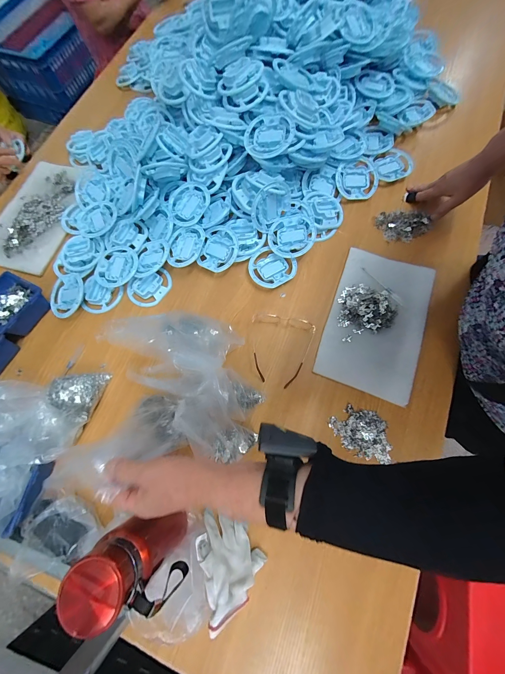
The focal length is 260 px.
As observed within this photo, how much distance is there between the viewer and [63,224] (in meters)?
0.696

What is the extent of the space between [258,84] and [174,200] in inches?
11.82

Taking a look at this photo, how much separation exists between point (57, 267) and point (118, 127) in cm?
45.4

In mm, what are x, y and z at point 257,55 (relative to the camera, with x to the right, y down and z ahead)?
(10, -626, 585)

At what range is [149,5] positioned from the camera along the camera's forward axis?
3.107 ft

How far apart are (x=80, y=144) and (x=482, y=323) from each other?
41.49 inches

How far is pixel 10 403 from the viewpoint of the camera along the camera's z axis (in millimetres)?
530

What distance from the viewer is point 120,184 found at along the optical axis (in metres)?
0.699

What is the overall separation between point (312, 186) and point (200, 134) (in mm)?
282

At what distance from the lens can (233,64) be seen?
0.565m

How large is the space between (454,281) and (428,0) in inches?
55.26

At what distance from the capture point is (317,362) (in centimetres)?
53.9

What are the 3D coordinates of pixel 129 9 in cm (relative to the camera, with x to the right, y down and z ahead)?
(-43.7, -115.9, 93.3)

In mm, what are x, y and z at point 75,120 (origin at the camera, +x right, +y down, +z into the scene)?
(-585, -712, 868)

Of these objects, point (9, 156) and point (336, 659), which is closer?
point (336, 659)

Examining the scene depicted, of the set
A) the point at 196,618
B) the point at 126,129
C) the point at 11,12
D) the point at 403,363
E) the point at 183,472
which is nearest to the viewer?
the point at 183,472

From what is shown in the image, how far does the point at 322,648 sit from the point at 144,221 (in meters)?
0.894

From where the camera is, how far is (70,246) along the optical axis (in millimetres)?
636

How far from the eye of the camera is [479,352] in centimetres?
39.7

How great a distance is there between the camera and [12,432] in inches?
19.29

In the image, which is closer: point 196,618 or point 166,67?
point 196,618

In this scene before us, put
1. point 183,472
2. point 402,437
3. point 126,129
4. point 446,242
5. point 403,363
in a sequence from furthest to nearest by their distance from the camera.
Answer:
point 126,129 → point 446,242 → point 403,363 → point 402,437 → point 183,472

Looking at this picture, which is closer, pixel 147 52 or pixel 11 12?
pixel 147 52
